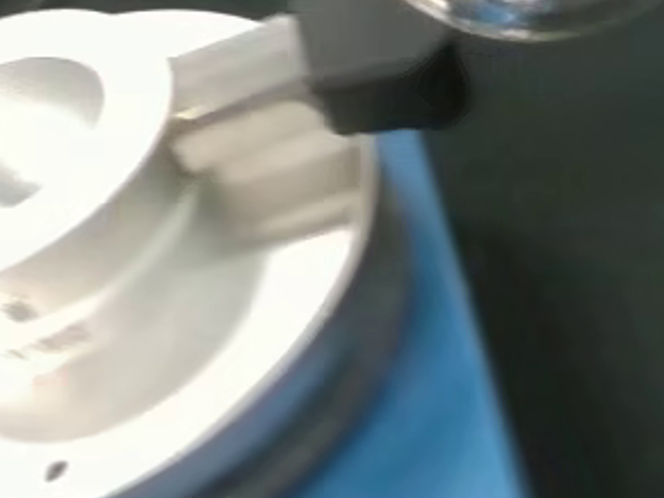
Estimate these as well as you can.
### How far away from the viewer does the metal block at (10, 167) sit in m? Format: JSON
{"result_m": 0.299}

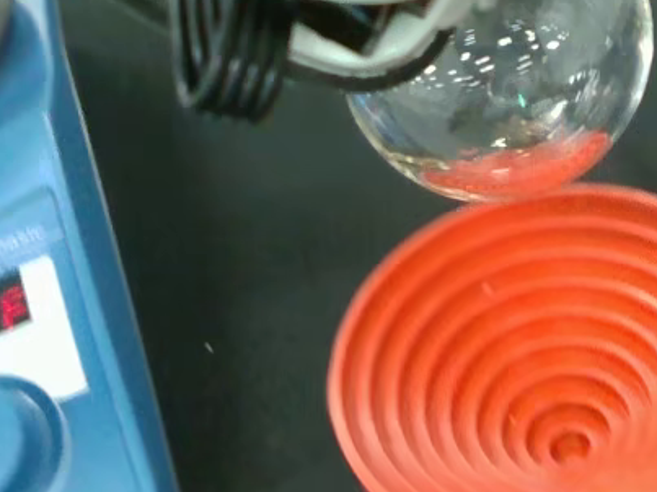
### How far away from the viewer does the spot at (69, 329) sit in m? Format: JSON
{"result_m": 0.253}

